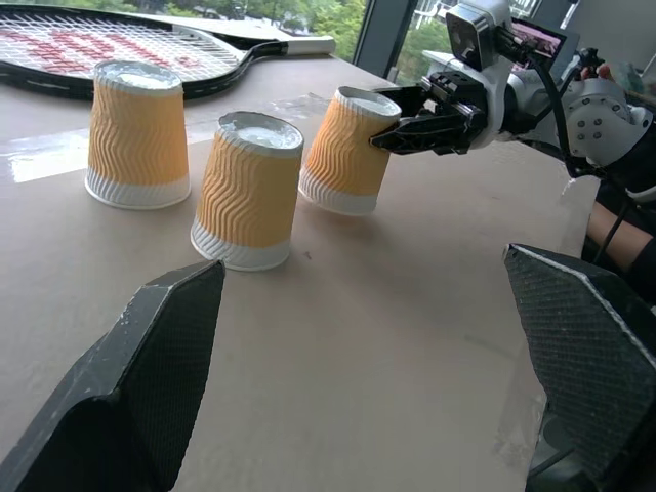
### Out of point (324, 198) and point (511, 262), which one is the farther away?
Point (324, 198).

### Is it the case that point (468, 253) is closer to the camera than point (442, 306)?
Nope.

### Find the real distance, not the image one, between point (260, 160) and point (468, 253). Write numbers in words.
Two hundred twenty-three millimetres.

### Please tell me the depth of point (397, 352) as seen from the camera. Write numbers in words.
Two hundred fifty-nine millimetres.

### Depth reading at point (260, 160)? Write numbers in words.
Two hundred forty millimetres.

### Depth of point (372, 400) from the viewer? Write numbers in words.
Two hundred twenty-seven millimetres.

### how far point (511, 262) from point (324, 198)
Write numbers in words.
Two hundred sixty millimetres.

